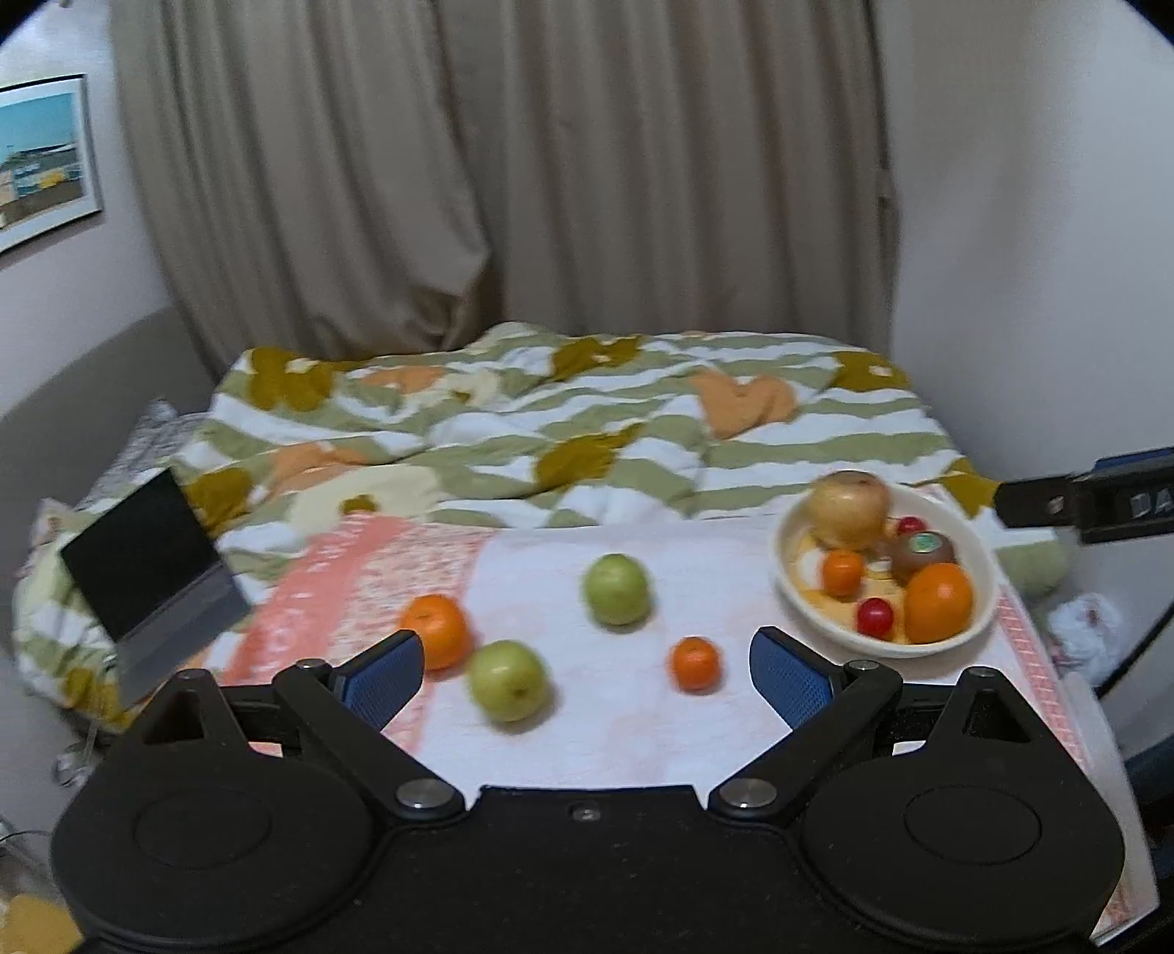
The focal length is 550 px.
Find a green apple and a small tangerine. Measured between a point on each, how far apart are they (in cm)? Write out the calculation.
Green apple: at (507, 679), depth ≈ 33.4 cm
Small tangerine: at (694, 663), depth ≈ 34.7 cm
Gap across the image ≈ 12.1 cm
Depth gap = 34.7 - 33.4 = 1.3 cm
Distance = √(gap across the image² + depth gap²) = √(12.1² + 1.3²) = 12.2 cm
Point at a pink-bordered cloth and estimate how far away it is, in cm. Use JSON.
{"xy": [558, 742], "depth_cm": 33.9}
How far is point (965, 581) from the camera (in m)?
0.33
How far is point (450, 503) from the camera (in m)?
0.88
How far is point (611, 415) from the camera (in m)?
1.04
